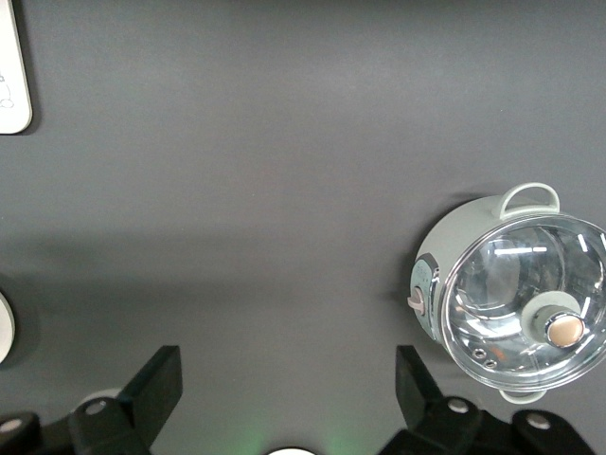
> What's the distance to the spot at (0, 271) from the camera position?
That's 58.7 centimetres.
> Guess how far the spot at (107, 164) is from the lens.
The depth is 54.3 centimetres.
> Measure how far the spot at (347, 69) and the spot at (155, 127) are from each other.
approx 28.6 centimetres
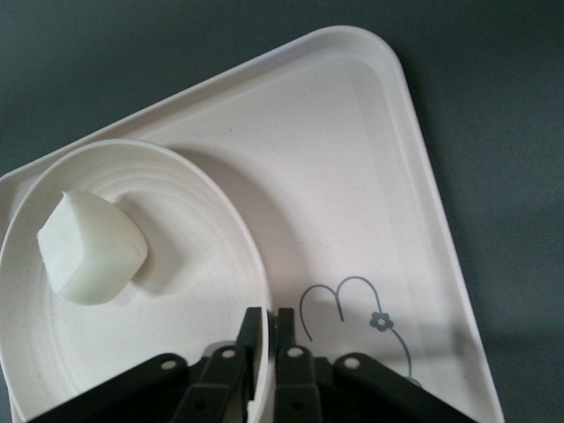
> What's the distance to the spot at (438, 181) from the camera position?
That's 15.9 centimetres.
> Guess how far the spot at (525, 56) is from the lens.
The depth is 14.8 centimetres.
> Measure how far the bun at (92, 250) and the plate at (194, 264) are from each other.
approx 5.2 centimetres
